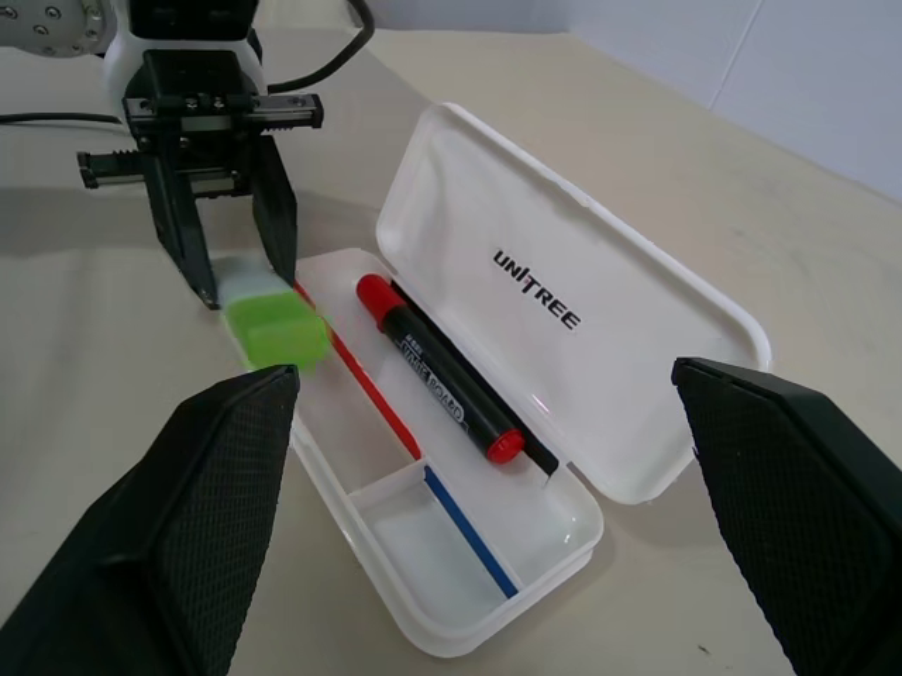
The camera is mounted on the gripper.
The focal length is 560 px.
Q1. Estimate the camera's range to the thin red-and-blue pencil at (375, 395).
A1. ~25.4 cm.

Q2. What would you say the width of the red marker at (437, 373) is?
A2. ~1.8 cm.

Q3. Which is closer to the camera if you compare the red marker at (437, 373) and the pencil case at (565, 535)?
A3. The pencil case.

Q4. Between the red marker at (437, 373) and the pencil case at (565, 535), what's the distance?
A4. ~9.0 cm.

